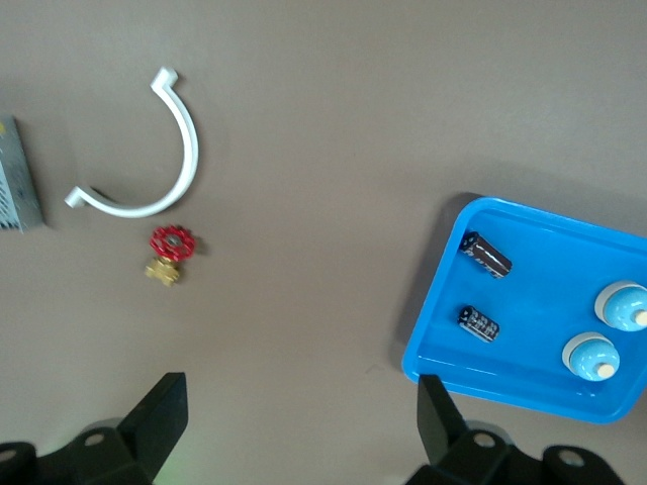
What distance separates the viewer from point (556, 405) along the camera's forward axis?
0.54m

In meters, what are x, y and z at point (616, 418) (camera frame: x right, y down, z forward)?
(0.400, 0.238, 0.538)

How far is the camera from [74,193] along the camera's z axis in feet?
1.47

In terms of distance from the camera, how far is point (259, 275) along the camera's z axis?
50.6cm

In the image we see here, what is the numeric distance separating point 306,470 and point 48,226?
1.675 ft

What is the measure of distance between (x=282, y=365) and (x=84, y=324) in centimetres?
27.7

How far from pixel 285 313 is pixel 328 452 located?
24.8 cm

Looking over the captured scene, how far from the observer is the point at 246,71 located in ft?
1.40

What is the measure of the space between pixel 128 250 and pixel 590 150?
1.880 feet

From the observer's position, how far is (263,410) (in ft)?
1.90

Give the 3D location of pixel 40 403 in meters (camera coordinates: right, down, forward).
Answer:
(-0.424, 0.233, 0.576)

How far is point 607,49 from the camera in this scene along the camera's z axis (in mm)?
418

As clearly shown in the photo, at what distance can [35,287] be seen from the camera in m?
0.51

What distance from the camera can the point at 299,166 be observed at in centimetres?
46.0

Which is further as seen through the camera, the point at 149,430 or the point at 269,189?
the point at 269,189

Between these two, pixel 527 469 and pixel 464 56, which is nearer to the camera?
pixel 527 469

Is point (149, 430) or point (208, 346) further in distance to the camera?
point (208, 346)

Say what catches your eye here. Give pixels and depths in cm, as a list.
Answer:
- blue tray (436, 333): 53.3 cm
